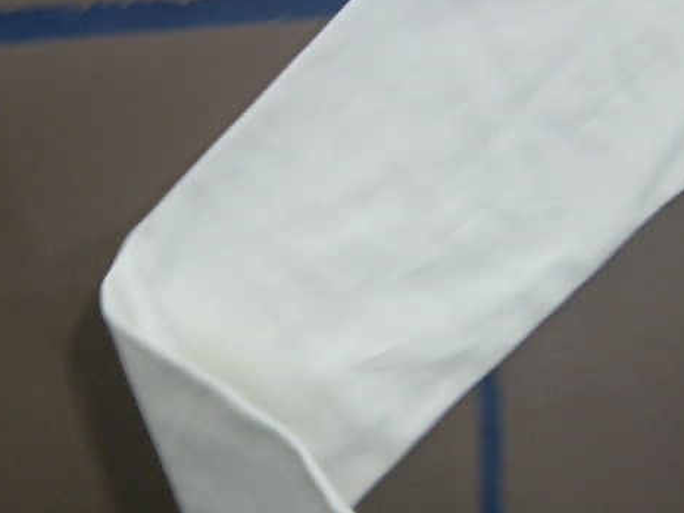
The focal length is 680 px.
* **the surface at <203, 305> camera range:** 24 cm.
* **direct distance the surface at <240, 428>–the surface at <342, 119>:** 11 cm.
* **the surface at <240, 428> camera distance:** 22 cm.
